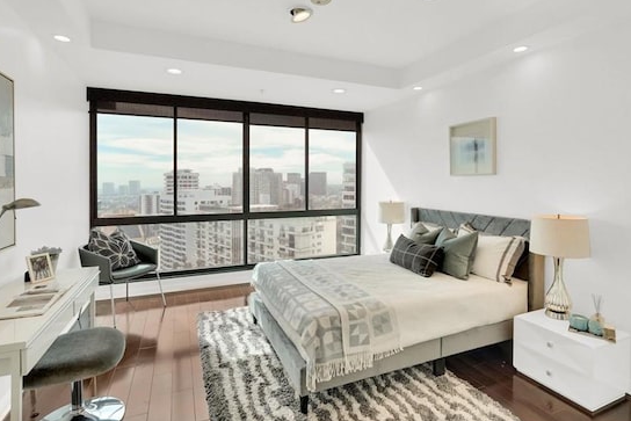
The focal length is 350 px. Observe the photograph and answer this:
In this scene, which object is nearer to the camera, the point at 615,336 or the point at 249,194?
the point at 615,336

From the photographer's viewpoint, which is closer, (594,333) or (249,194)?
(594,333)

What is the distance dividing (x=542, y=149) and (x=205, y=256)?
13.0 feet

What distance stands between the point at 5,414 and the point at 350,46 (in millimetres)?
3698

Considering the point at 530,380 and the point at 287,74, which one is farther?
the point at 287,74

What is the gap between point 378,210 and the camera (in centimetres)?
459

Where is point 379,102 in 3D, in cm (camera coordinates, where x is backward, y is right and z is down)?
(-462, 88, -147)

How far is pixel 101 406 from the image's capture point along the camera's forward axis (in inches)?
86.0

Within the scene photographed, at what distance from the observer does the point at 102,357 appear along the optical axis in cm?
184

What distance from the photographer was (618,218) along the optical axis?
7.65 ft

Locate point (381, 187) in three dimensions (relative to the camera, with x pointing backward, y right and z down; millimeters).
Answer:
(-5001, 957, -343)

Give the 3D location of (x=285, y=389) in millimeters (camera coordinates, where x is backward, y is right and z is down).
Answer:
(-2377, -196, 1197)

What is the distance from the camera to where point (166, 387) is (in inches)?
95.6

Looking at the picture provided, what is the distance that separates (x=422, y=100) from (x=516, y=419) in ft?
10.7

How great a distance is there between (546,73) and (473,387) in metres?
2.47

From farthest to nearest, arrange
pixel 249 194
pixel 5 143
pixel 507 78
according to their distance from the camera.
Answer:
pixel 249 194, pixel 507 78, pixel 5 143

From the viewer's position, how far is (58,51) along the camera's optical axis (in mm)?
2848

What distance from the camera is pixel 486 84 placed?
3257mm

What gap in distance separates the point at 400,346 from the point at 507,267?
1196mm

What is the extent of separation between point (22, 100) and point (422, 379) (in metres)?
3.36

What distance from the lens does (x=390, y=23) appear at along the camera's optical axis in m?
2.75

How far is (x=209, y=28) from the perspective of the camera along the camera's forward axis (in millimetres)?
2851

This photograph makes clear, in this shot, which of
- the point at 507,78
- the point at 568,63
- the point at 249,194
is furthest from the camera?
the point at 249,194
